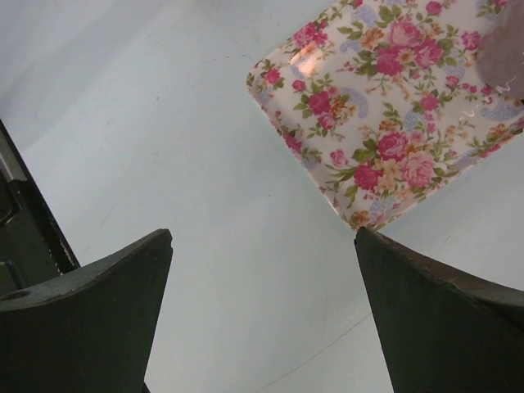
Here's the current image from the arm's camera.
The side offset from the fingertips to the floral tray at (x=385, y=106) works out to 123 mm to the right.
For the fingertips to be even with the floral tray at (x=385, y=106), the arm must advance 195 mm.
